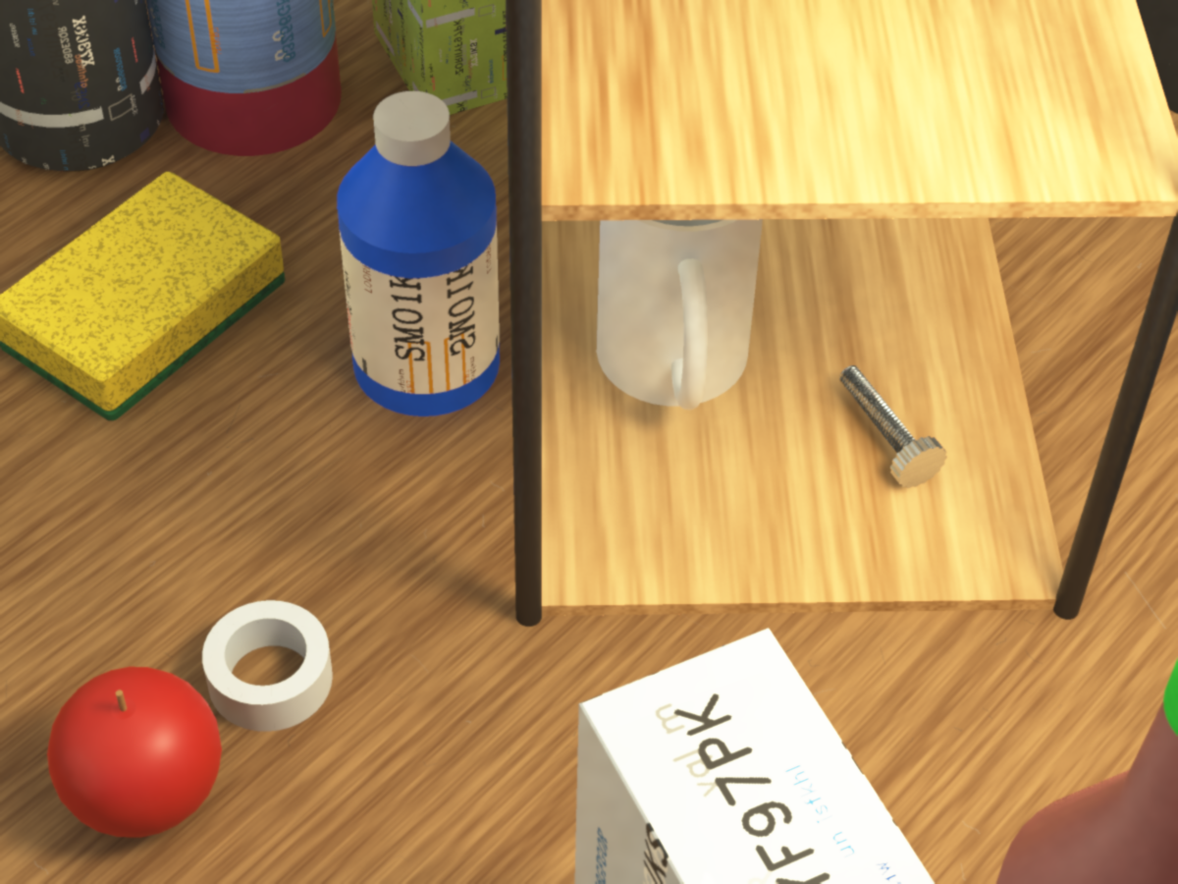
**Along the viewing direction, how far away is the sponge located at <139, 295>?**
Estimated at 940 millimetres.

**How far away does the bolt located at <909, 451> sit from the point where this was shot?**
Its depth is about 889 millimetres.

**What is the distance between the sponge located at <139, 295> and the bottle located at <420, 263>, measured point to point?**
Around 151 millimetres, point to point.

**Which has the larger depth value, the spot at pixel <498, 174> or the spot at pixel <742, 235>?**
The spot at pixel <498, 174> is further.

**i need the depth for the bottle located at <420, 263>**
That's 864 millimetres.

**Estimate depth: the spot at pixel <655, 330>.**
Its depth is about 898 millimetres.

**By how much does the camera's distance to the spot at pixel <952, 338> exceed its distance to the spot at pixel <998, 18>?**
Roughly 203 millimetres farther from the camera.

